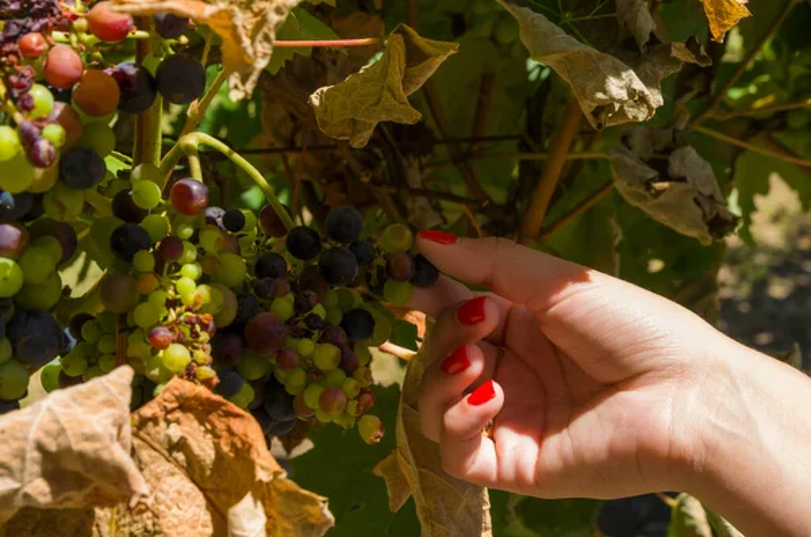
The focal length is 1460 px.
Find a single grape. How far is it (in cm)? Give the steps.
Location: (180, 79)
Endpoints: (180, 53), (181, 103)
Size in pixels = sqrt((181 - 180)^2 + (103 - 53)^2) = 50 px
Real size: about 1.4 cm
Depth = focal length * real size / size in pixels = 1460 * 1.4 / 50 = 40.9 cm
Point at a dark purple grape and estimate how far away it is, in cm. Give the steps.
Location: (35, 337)
Endpoints: (15, 313), (53, 357)
Size in pixels = sqrt((53 - 15)^2 + (357 - 313)^2) = 58 px
Real size: about 1.6 cm
Depth = focal length * real size / size in pixels = 1460 * 1.6 / 58 = 40.3 cm
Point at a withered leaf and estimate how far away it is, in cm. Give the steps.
Location: (380, 88)
Endpoints: (323, 131), (456, 43)
Size in pixels = sqrt((456 - 323)^2 + (131 - 43)^2) = 159 px
Real size: about 5.2 cm
Depth = focal length * real size / size in pixels = 1460 * 5.2 / 159 = 47.7 cm
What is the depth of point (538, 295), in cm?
54.9
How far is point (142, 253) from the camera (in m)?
0.426
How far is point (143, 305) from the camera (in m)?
0.425
